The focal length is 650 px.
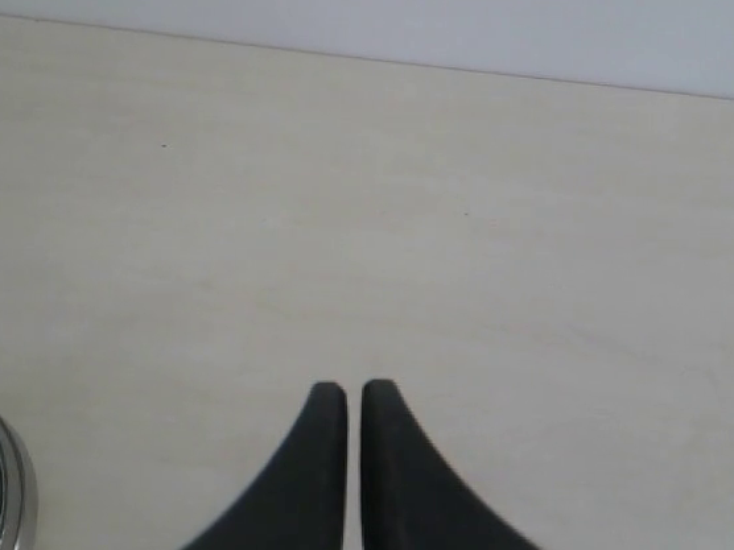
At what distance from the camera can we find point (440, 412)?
0.397m

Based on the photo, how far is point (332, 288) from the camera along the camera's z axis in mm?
434

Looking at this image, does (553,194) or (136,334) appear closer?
(136,334)

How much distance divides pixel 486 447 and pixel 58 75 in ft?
1.394

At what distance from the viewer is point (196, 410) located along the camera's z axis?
15.21 inches

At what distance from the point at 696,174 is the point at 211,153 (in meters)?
0.372

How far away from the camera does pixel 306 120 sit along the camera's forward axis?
0.507m

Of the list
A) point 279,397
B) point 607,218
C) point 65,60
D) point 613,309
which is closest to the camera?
point 279,397

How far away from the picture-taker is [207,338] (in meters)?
0.409

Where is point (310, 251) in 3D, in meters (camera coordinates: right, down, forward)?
(-0.039, -0.016, 0.447)

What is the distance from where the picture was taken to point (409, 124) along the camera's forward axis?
0.514 m

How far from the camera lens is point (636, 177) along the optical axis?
50.3cm

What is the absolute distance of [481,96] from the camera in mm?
535

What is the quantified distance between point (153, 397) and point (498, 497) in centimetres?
20.8

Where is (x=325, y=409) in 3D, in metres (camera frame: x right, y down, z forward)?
(-0.007, 0.021, 0.103)

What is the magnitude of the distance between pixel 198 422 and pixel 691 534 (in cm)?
28.5

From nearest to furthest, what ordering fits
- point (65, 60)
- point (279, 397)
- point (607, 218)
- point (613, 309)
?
point (279, 397) → point (613, 309) → point (607, 218) → point (65, 60)

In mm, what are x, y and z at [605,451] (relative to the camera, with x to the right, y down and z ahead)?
(141, 105, 393)

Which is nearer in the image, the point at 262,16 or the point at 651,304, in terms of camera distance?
the point at 651,304

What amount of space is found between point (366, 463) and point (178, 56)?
1.656ft

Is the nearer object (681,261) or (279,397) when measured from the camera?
(279,397)

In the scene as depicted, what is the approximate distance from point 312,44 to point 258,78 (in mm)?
55

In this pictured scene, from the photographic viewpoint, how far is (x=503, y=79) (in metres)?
0.548
